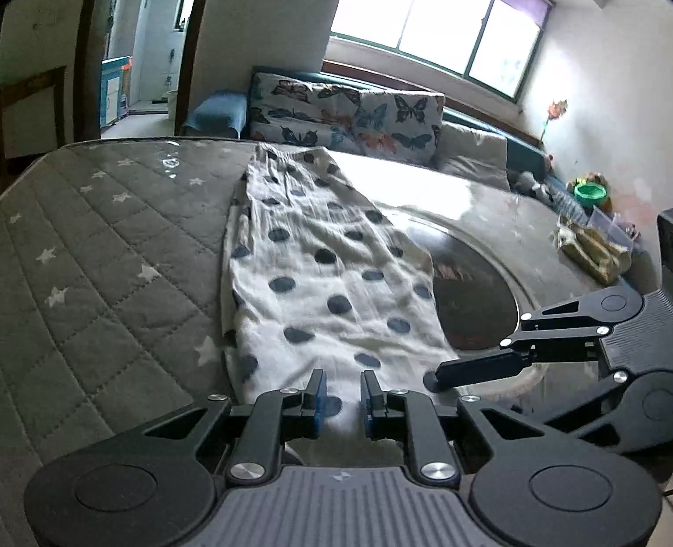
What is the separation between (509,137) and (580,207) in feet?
2.639

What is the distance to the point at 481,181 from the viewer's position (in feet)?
6.391

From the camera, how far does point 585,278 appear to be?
0.494 metres

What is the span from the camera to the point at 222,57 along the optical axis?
1592 millimetres

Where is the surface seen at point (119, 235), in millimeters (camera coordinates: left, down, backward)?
(217, -42, -277)

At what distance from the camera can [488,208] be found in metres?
0.601

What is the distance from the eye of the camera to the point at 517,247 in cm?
49.1

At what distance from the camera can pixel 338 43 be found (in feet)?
7.152

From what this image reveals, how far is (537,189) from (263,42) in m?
2.212

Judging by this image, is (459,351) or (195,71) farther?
(195,71)

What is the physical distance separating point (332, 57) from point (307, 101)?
3.210 feet

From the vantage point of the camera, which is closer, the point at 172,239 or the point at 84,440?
the point at 84,440

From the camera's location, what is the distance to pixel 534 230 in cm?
59.8

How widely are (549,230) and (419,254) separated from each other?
52.5 cm

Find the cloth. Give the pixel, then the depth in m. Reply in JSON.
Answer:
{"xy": [316, 269], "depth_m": 0.270}

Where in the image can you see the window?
(443, 37)

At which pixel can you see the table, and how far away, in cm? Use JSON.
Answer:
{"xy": [496, 209], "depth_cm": 61.7}

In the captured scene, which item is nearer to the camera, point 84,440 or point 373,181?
point 84,440

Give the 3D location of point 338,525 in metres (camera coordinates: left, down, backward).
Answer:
(0.000, 0.041, -0.042)

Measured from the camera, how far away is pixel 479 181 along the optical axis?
194.5 centimetres
